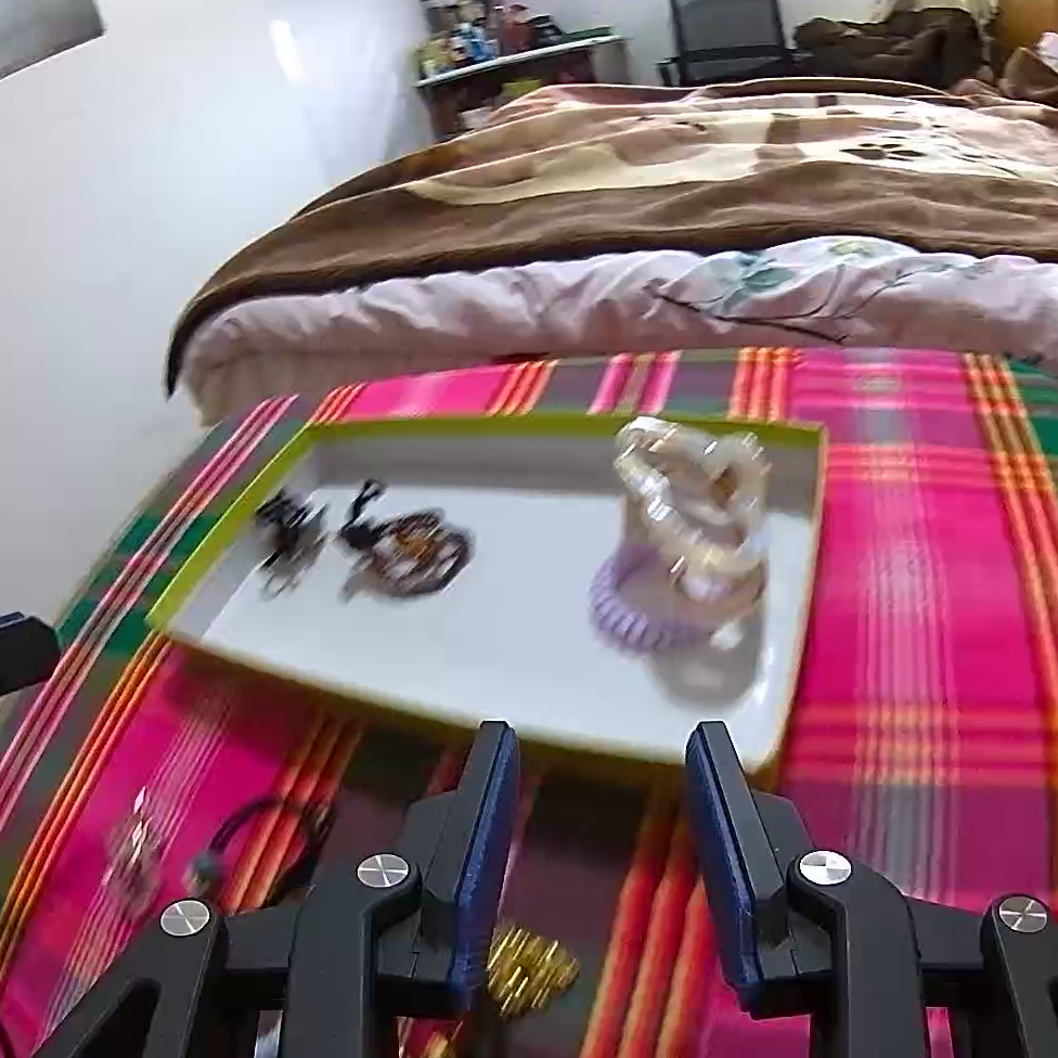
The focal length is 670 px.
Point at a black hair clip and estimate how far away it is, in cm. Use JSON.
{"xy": [412, 555], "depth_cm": 28.4}
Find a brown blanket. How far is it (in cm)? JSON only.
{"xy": [1037, 164], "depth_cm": 80.1}
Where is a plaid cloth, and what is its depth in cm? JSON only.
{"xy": [995, 711], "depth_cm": 19.1}
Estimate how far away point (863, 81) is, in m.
1.337
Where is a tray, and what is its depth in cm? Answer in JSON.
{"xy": [507, 643], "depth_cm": 25.2}
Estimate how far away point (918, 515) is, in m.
0.256
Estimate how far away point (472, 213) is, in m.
0.817
